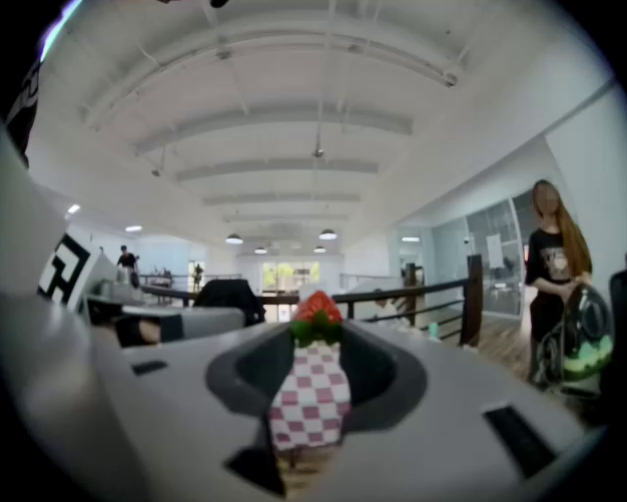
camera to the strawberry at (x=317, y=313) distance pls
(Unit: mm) 96 millimeters
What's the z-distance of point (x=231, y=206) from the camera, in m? 4.603 meters
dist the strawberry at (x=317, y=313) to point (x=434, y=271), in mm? 4757 millimeters
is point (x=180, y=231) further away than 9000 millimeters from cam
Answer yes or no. No
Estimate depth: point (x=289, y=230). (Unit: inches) 243.1 inches
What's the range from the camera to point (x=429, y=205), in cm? 198.3 centimeters
